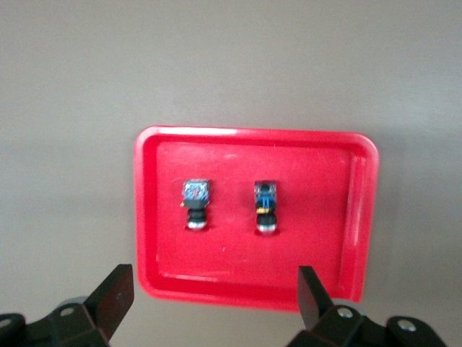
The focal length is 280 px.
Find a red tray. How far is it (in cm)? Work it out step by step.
Location: (225, 264)
Endpoints: (136, 214), (370, 223)
Size in pixels = √((370 − 136)² + (223 − 214)²) = 234 px
Physical size ≈ 33.3 cm
Depth = focal length × physical size ÷ size in pixels = 280 × 33.3 ÷ 234 = 39.8 cm
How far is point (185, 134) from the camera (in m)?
0.388
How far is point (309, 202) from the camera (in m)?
0.412
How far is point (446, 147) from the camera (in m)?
0.383
